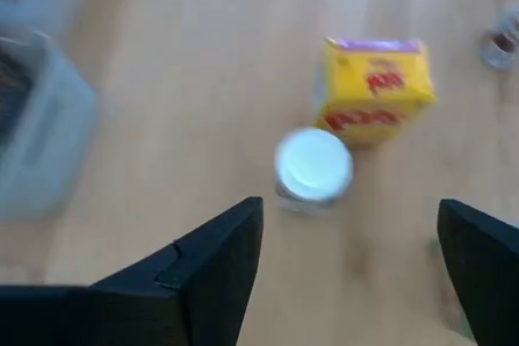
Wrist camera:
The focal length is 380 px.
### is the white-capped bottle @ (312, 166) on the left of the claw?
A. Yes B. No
A

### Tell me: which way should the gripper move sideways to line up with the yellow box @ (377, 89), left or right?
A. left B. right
B

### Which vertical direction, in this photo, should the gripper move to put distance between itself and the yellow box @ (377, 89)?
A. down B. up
A

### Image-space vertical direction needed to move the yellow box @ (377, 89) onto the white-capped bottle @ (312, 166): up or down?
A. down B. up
A

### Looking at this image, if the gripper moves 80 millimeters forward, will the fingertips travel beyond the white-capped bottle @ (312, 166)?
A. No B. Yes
A

